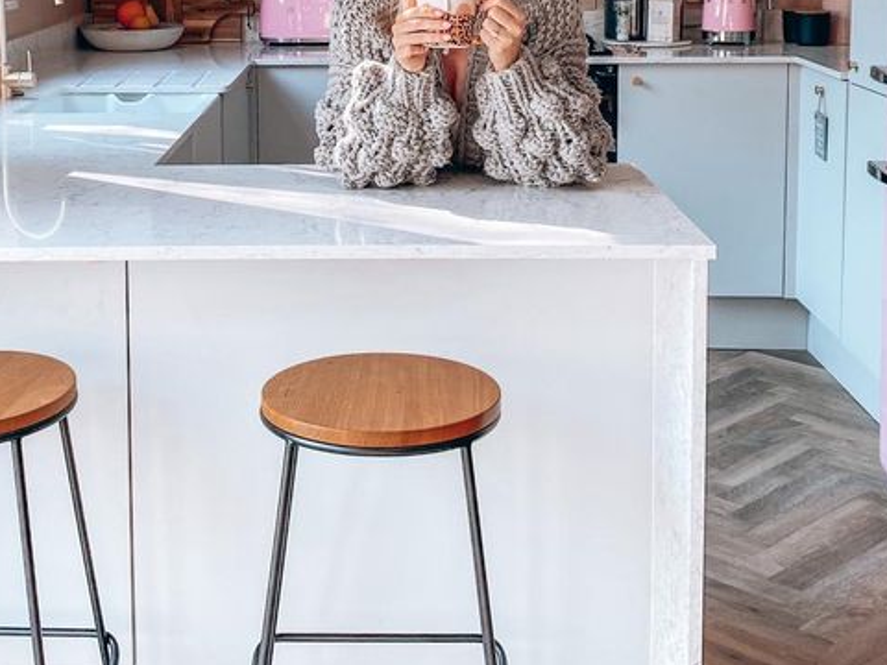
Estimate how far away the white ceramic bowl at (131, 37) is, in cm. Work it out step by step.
Opposite edges: (80, 37), (182, 38)
Physical span ≈ 32.9 cm
Span in pixels = √((182 − 80)² + (38 − 37)²) = 102 px
Focal length ≈ 1400 px
Distance = focal length × physical span ÷ span in pixels = 1400 × 32.9 ÷ 102 = 451.6 cm
